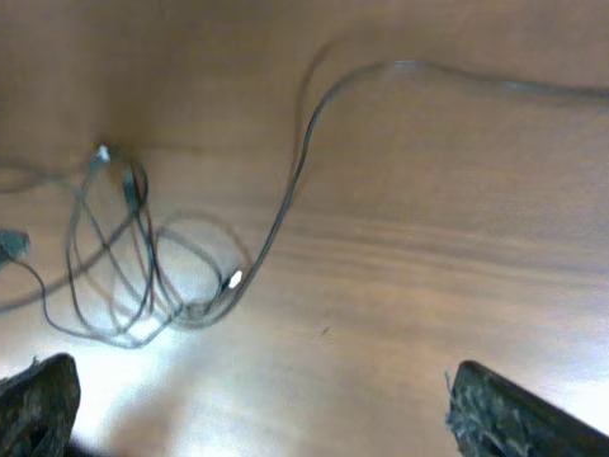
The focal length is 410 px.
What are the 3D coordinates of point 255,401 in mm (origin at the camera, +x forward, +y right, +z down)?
(396, -48, 168)

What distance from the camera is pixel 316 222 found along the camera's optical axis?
337mm

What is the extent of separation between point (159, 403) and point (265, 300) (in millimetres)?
202

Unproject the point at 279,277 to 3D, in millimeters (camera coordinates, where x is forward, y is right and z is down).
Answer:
(360, -22, 43)

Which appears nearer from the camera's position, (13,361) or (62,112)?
(62,112)

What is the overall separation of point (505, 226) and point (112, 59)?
379 millimetres

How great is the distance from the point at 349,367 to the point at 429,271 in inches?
4.27

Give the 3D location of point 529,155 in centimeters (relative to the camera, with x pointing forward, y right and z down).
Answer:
(27.2, 14.2, -4.6)

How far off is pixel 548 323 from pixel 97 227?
42.7cm

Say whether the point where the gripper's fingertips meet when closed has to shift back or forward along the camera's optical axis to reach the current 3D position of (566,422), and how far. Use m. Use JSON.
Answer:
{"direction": "back", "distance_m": 0.025}

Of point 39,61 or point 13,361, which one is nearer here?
point 39,61

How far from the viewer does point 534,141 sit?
270 millimetres

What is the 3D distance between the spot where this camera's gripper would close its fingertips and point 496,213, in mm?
238

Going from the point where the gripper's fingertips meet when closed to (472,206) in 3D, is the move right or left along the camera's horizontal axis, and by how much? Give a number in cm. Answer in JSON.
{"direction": "right", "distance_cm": 12.2}

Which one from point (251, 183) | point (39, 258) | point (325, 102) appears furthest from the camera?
point (39, 258)

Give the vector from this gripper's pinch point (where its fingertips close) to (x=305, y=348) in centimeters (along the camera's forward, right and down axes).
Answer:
(26.8, 0.8, 7.1)

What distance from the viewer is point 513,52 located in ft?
0.871

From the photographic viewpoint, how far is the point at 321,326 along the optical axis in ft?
1.158

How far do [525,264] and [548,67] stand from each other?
0.123 metres

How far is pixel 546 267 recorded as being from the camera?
0.280 metres

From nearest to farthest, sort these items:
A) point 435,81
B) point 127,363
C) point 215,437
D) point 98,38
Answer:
point 435,81, point 98,38, point 215,437, point 127,363

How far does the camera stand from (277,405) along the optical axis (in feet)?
1.269

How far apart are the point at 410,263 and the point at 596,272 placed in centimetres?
11.2

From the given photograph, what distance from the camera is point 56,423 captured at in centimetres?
8.1

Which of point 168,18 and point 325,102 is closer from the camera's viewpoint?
point 325,102

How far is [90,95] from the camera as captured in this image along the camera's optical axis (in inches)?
16.15

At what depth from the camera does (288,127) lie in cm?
33.2
